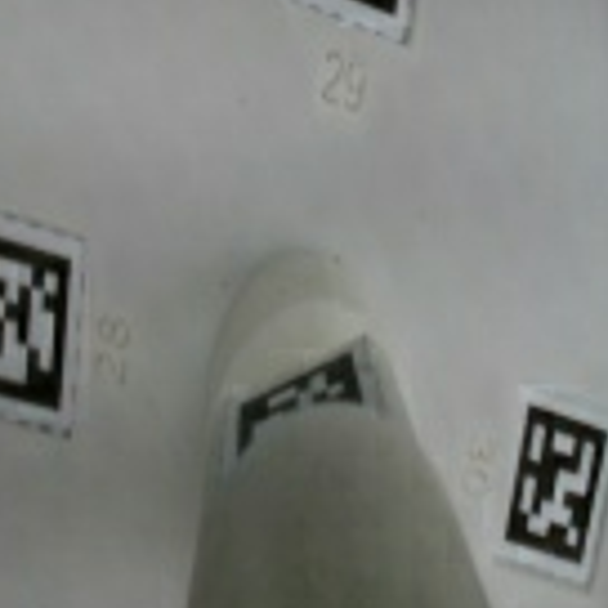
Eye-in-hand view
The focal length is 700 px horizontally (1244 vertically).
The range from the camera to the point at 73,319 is 5.8 inches.
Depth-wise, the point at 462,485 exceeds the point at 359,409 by 2.6 inches.
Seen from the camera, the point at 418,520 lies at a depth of 3.1 inches.
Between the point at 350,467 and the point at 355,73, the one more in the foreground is the point at 350,467.
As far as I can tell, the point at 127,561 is 6.3 inches from the camera.
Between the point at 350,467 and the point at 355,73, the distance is 2.9 inches.
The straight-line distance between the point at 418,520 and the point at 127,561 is 3.9 inches.
